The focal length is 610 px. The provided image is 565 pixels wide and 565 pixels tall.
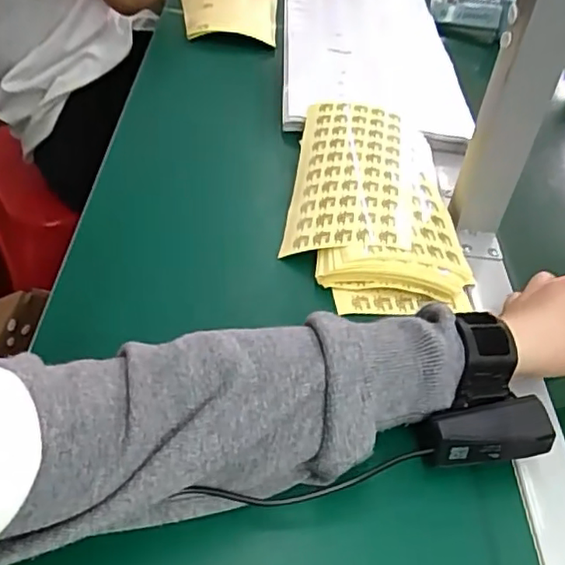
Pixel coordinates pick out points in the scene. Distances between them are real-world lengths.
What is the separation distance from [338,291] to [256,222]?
202 millimetres

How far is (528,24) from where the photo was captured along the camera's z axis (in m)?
0.43

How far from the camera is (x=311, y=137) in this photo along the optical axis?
1.957 feet

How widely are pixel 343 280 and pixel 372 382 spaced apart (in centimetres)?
14.5

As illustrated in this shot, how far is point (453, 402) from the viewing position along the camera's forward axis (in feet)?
1.14

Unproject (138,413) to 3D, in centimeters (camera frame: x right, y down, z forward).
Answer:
(-6.4, 6.0, 28.0)

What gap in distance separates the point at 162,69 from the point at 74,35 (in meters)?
0.17

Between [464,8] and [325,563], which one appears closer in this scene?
[325,563]

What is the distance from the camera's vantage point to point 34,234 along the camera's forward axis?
0.97 meters

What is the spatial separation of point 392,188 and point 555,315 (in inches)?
7.59

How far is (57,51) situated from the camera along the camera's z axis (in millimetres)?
812

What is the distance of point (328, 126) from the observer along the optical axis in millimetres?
600

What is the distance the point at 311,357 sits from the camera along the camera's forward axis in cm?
32.2

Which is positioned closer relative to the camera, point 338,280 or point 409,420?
point 409,420

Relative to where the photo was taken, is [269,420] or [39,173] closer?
[269,420]

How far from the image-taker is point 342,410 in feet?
1.01

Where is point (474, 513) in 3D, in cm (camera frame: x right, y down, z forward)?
(10.9, 13.0, 32.5)

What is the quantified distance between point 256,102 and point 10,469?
1.725 ft

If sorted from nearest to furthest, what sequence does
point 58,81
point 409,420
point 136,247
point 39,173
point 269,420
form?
point 269,420 → point 409,420 → point 136,247 → point 58,81 → point 39,173

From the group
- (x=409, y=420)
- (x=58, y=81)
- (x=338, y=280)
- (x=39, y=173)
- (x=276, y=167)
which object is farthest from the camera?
(x=39, y=173)

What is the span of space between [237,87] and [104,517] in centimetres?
54.1

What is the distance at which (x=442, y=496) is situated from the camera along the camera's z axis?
33.0cm

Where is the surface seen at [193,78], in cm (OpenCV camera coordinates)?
(-9.1, -21.4, 71.0)
